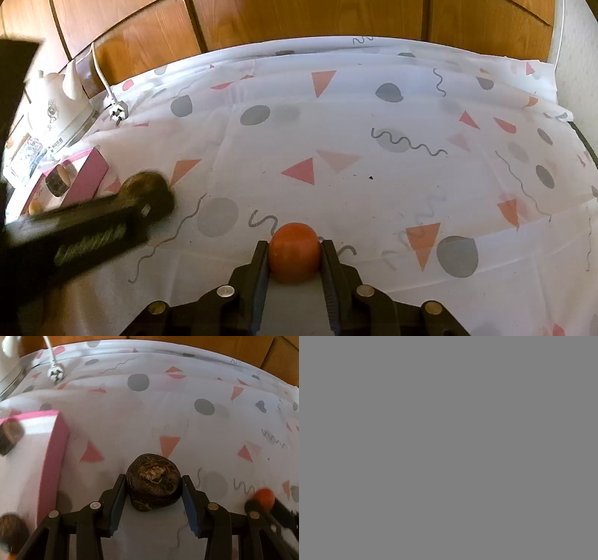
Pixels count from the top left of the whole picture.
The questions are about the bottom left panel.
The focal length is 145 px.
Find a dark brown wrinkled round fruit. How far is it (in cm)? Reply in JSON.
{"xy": [154, 485], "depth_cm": 10.0}
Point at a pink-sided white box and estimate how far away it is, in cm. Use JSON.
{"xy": [44, 463], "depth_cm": 8.9}
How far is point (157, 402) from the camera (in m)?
0.18
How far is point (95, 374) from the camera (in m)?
0.21
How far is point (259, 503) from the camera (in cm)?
10.6
